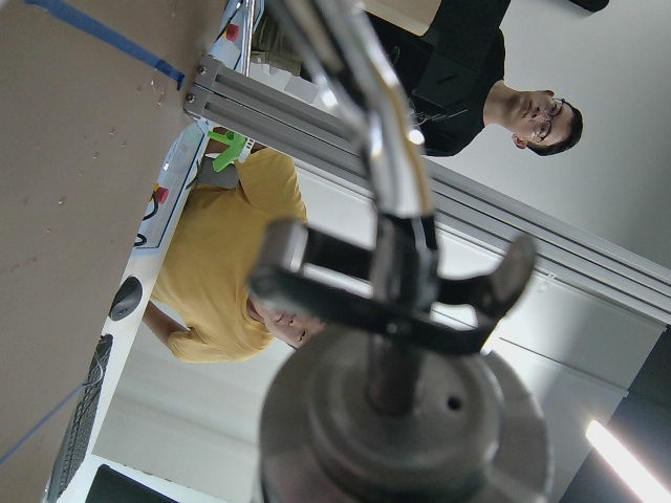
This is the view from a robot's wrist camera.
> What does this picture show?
A blurry metal device looms close to the camera, with a brown tabletop on one side and two people in the background.
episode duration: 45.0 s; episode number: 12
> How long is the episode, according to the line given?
45.0 s
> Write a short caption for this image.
A tilted close-up of a metal device with two people behind it.
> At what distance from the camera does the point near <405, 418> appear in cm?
15.2cm
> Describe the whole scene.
The view is tilted, with a shiny metal device out of focus in the foreground and a brown surface marked with blue tape to the left. Behind a metal rail are a person in a yellow shirt and a person in black wearing glasses. A computer mouse, a keyboard and a bright strip light are also in view.
